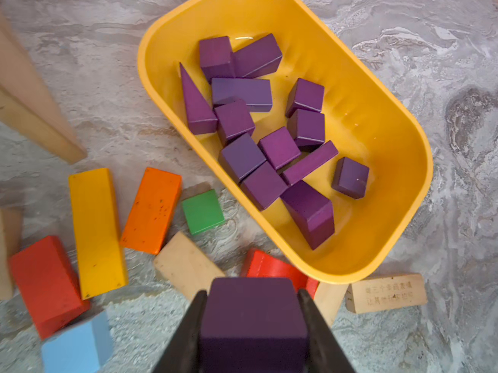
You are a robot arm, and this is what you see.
Q1. In pixel coordinates with the origin at the top-left and y increasing downward, which has the smaller y value: the light-blue cube at 76,351 or the orange block at 158,195?
A: the light-blue cube
B: the orange block
A1. B

Q2. Looking at a see-through print of this image from the printed side, is the light-blue cube at 76,351 to the left or right of the orange block at 158,195?
A: right
B: left
A2. B

Q3. From the camera's view, does putting your hand on the right side of the orange block at 158,195 and pushing move the orange block at 158,195 toward the light-blue cube at 76,351?
A: yes
B: no
A3. A

